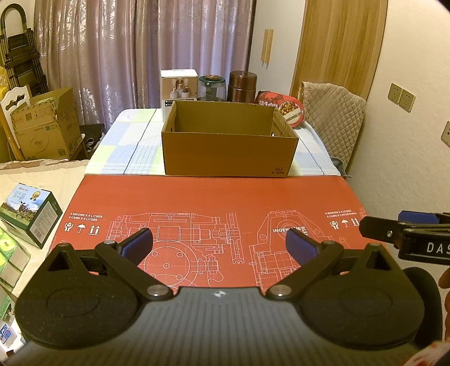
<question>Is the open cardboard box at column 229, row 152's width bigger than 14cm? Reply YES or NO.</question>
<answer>YES</answer>
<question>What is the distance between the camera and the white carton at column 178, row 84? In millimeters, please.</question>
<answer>680mm</answer>
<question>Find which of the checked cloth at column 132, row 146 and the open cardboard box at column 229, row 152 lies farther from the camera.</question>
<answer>the checked cloth</answer>
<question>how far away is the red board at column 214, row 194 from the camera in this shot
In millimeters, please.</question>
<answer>502mm</answer>
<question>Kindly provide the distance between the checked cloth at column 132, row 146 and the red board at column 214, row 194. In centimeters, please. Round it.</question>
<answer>32cm</answer>
